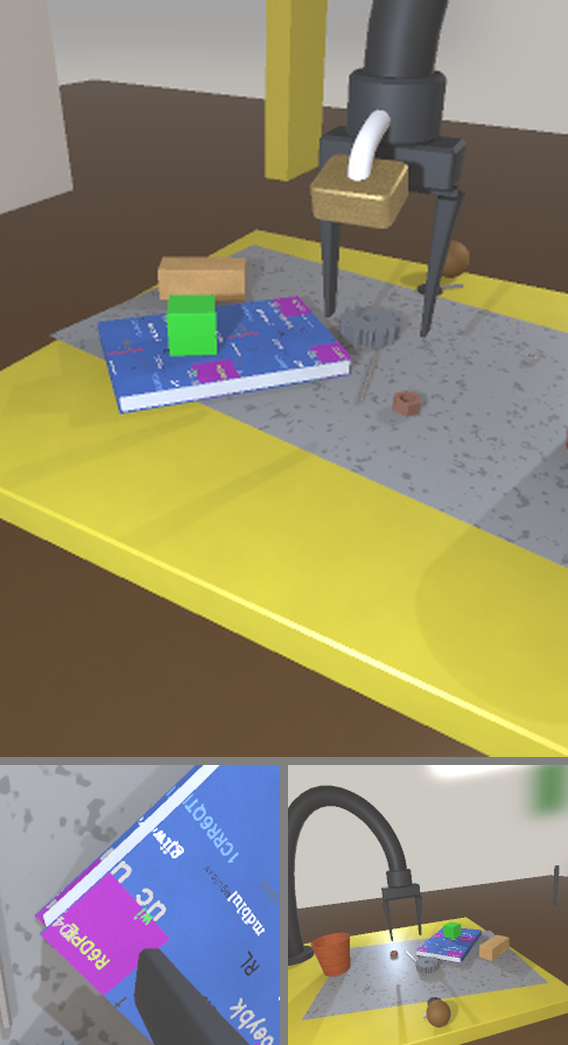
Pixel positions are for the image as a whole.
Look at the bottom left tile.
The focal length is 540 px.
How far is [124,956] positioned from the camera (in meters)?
0.17

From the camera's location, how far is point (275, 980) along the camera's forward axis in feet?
0.62

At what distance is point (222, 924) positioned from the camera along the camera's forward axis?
17.4cm

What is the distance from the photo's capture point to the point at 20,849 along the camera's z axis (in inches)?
6.40

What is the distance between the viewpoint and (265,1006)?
0.629 feet
